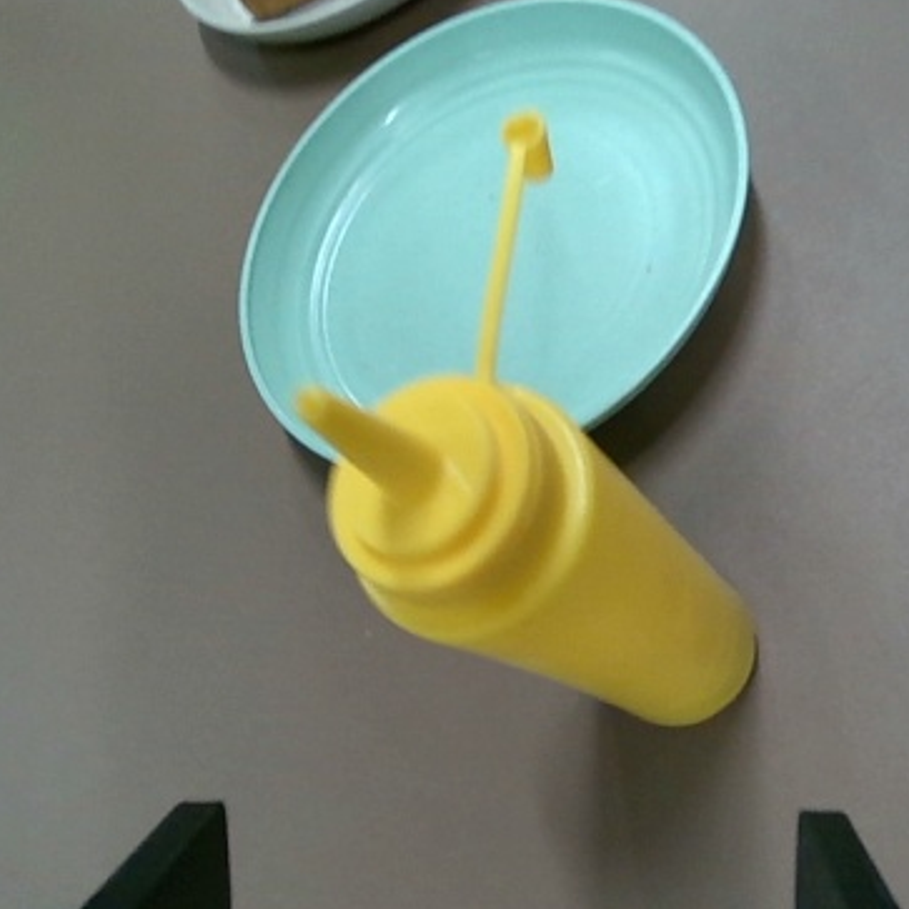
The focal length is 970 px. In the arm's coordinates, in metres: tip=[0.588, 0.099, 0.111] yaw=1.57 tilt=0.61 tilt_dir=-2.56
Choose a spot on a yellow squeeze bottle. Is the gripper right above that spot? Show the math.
Yellow squeeze bottle: at (492, 529)
Spot straight below the gripper: (697, 843)
Error right in the picture ≈ 0.008 m (measured parallel to the ground, though from here the point appears left of the landing spot)
Error up in the picture ≈ 0.044 m
Picture right, in the arm's axes = (cos(yaw), sin(yaw)) = (cos(1.57), sin(1.57)) = (0.001, 1.000)
Picture up, in the arm's axes = (-sin(yaw), cos(yaw)) = (-1.000, 0.001)
Move = error right * picture right + error up * picture up = 0.008 * (0.001, 1.000) + 0.044 * (-1.000, 0.001) = (-0.044, 0.008) m
New position = tip + move = (0.588, 0.099) + (-0.044, 0.008) = (0.544, 0.107) m
Distance to move = sqrt((-0.044)^2 + 0.008^2) = 0.045 m
Lined up (within 0.02 m)? 0.045 >= 0.02, so no
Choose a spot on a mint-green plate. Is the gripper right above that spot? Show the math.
Mint-green plate: at (374, 224)
Spot straight below the gripper: (697, 843)
Error right in the picture ≈ -0.117 m
Error up in the picture ≈ 0.234 m
Picture right, in the arm's axes = (cos(yaw), sin(yaw)) = (cos(1.57), sin(1.57)) = (0.001, 1.000)
Picture up, in the arm's axes = (-sin(yaw), cos(yaw)) = (-1.000, 0.001)
Move = error right * picture right + error up * picture up = -0.117 * (0.001, 1.000) + 0.234 * (-1.000, 0.001) = (-0.234, -0.117) m
New position = tip + move = (0.588, 0.099) + (-0.234, -0.117) = (0.354, -0.018) m
Distance to move = sqrt((-0.234)^2 + (-0.117)^2) = 0.262 m
Lined up (within 0.02 m)? 0.262 >= 0.02, so no
